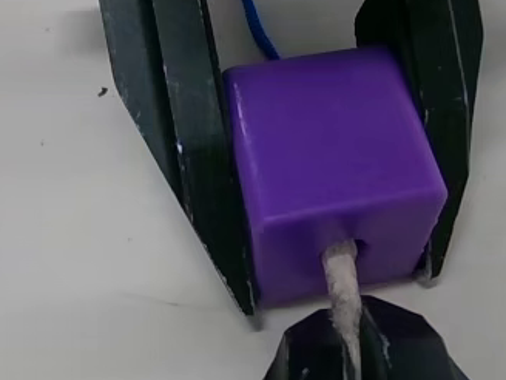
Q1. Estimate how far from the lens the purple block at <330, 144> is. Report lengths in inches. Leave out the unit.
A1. 3.7

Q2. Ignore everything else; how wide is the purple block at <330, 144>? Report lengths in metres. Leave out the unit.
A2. 0.030

